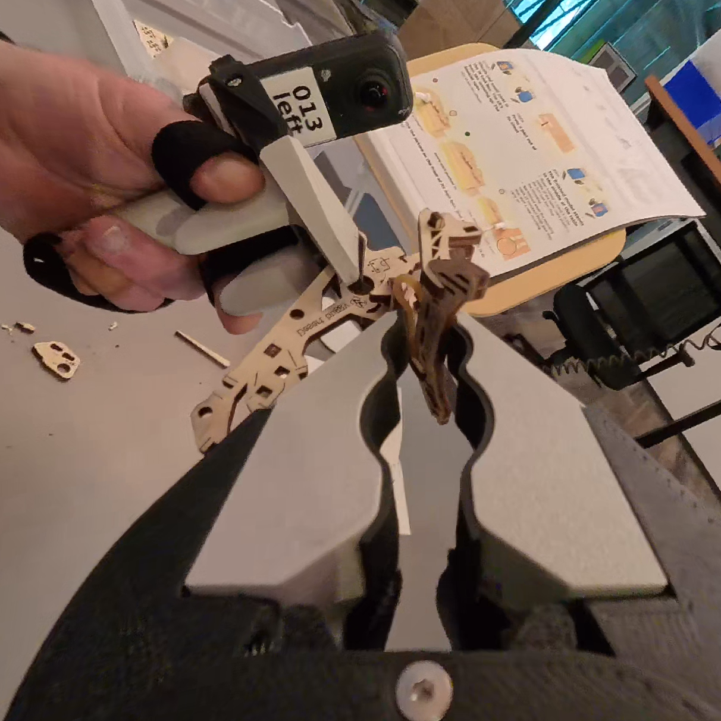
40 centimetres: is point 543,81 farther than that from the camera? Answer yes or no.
yes
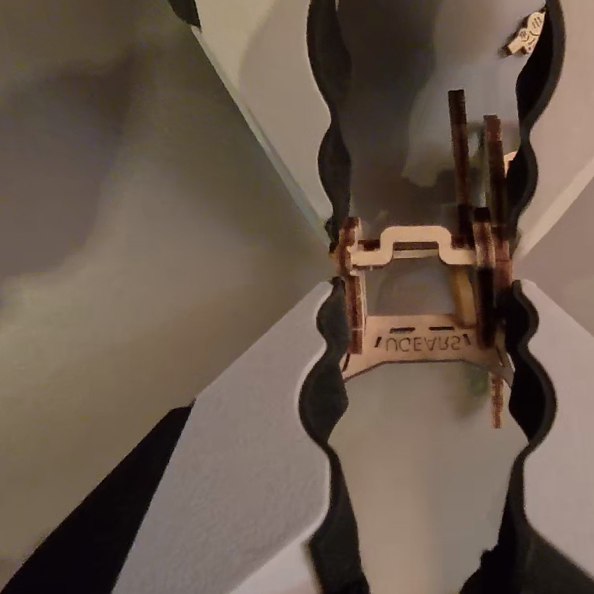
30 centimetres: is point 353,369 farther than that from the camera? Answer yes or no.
no
